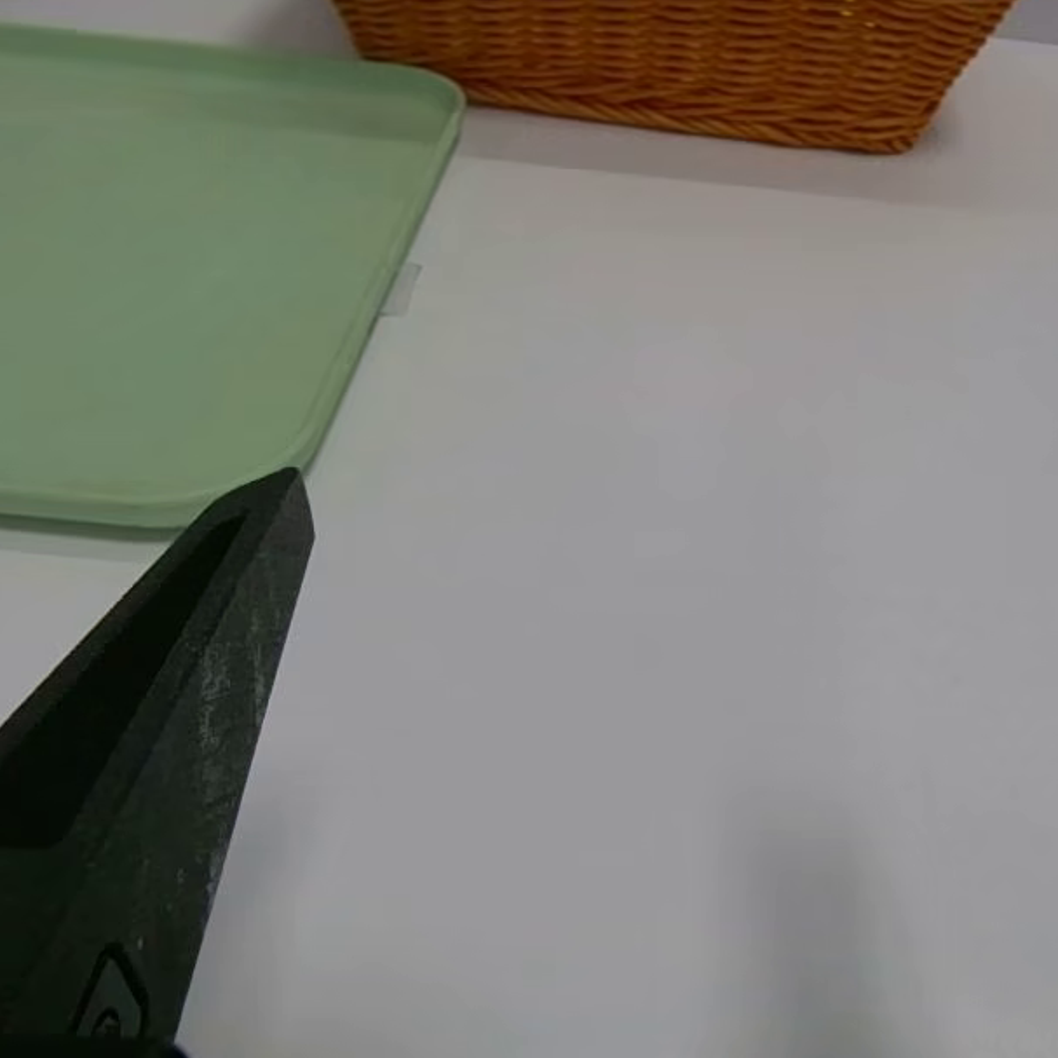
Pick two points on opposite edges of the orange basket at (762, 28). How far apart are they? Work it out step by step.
Actual span ≈ 23.9 cm
Edge pixels: (352, 35), (989, 35)
Span in the image = 989 − 352 = 637 px
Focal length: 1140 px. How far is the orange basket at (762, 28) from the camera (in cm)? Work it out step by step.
Depth = focal length × actual span / span in the image = 1140 × 23.9 / 637 = 42.8 cm
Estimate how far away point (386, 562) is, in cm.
25.5
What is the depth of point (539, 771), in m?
0.219
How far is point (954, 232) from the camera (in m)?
0.401
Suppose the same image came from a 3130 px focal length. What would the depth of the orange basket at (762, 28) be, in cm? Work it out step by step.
Depth = focal length × actual span / span in the image = 3130 × 23.9 / 637 = 117.4 cm
